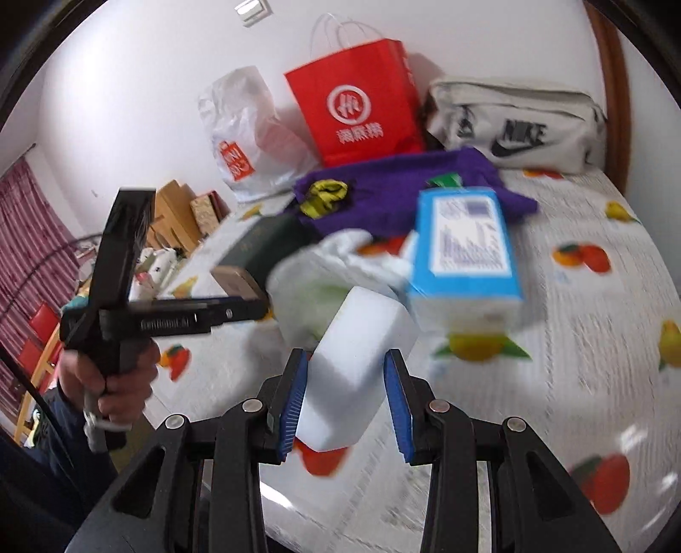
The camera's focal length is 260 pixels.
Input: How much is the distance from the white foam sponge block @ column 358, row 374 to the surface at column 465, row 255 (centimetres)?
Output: Approximately 14.0 centimetres.
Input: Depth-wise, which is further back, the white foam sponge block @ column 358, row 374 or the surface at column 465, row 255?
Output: The surface at column 465, row 255.
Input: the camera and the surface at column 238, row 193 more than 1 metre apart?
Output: No.
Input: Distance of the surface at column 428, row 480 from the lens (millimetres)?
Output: Approximately 140 millimetres.
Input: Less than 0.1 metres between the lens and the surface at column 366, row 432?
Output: No.
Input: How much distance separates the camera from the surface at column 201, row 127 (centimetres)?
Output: Approximately 66.5 centimetres.
